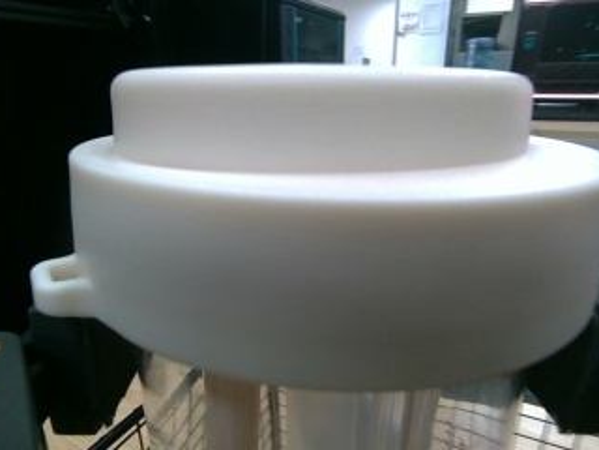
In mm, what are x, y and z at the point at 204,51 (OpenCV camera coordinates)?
(-280, -512, 1188)

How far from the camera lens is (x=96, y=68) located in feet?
3.53

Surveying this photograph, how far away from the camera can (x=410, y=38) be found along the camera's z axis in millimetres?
4474

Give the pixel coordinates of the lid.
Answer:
(336, 216)

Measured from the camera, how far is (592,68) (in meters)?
1.51

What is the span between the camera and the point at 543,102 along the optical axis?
1.57m

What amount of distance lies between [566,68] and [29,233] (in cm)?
184.4

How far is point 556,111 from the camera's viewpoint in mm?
1517

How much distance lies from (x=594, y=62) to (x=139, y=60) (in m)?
1.56

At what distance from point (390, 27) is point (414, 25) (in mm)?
266

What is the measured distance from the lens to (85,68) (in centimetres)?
105.5

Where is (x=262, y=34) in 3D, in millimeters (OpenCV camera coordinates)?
(-103, -534, 1134)

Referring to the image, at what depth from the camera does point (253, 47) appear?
3.795ft

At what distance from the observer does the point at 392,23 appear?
4402 mm
